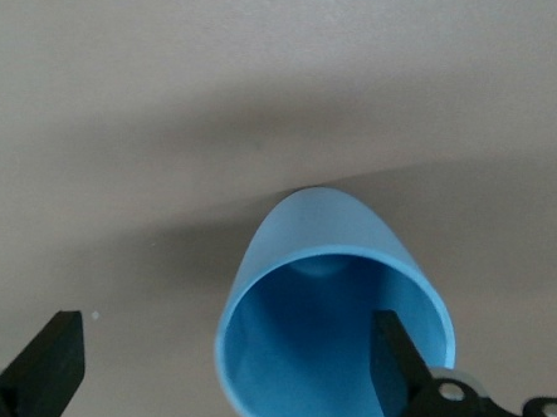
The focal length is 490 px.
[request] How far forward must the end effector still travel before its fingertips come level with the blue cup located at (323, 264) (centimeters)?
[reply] 10.0
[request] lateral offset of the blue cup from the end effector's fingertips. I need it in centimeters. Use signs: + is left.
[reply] -4.5
